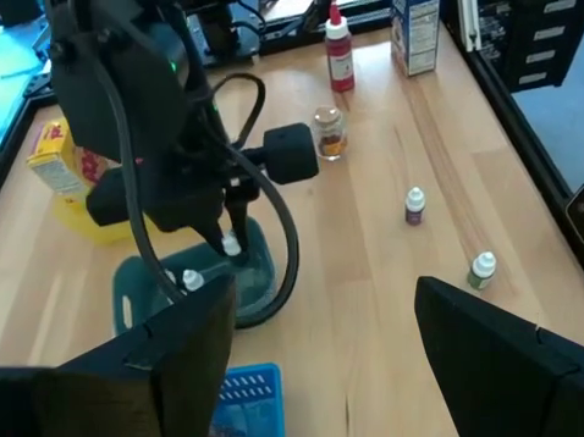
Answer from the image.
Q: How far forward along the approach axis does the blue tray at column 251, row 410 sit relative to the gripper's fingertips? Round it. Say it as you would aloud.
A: seventeen centimetres
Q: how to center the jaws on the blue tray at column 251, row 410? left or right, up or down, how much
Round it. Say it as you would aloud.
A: four centimetres left, twenty-two centimetres down
